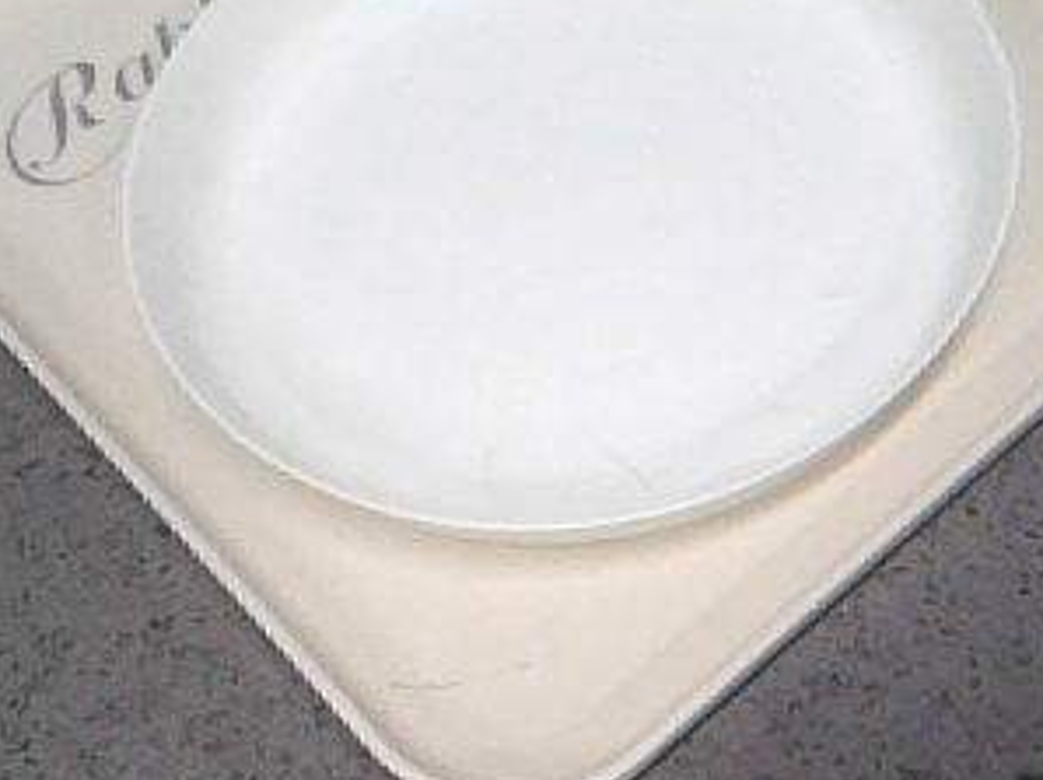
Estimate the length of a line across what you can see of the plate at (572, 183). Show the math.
Physical span ≈ 18.2 cm
Edges: (127, 187), (1013, 187)
Span in pixels = 1013 - 127 = 886 px
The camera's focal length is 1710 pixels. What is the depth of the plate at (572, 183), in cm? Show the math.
Distance = focal length × physical span / span in pixels = 1710 × 18.2 / 886 = 35.1 cm
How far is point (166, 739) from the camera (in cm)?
31.9
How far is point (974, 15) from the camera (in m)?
0.362
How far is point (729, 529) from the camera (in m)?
0.327
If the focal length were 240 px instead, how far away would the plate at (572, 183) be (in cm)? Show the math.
Distance = focal length × physical span / span in pixels = 240 × 18.2 / 886 = 4.9 cm
